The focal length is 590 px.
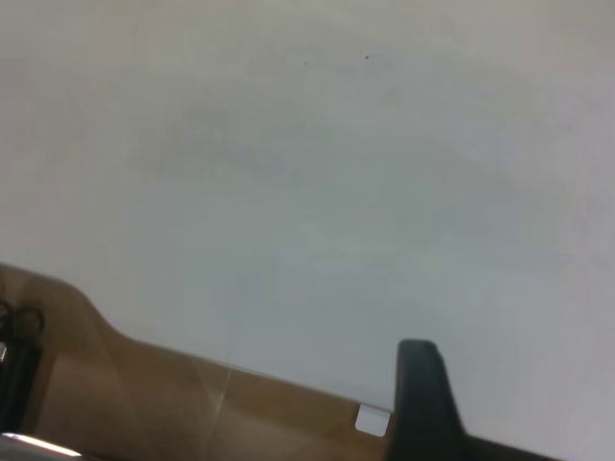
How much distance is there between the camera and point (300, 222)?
433 millimetres

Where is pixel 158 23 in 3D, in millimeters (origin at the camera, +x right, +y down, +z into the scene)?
(-120, -167, 482)

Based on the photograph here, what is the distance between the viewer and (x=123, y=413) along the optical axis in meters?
1.246

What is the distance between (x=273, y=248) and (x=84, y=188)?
146mm

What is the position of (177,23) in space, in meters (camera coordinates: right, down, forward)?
(-0.104, -0.167, 0.482)

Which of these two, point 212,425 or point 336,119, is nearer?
point 336,119

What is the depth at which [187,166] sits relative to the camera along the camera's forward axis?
1.457ft

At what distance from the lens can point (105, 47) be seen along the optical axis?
0.474 meters

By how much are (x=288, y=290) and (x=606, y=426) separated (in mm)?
228

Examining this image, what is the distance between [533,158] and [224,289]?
25.0cm

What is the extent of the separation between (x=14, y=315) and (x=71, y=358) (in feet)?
0.484

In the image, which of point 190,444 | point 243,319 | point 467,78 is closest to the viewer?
point 243,319

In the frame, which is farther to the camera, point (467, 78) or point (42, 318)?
point (42, 318)

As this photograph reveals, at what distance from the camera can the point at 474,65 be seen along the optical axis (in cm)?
47.6

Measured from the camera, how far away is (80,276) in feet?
1.369

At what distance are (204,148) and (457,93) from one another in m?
0.201

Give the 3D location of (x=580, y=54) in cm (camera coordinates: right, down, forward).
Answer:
(21.7, -14.1, 48.2)

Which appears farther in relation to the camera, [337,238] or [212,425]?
[212,425]

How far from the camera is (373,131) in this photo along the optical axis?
1.498 ft

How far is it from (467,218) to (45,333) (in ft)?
3.629

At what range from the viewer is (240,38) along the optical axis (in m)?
0.479

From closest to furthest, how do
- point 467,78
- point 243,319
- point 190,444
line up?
point 243,319
point 467,78
point 190,444

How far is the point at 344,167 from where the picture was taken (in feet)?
1.466
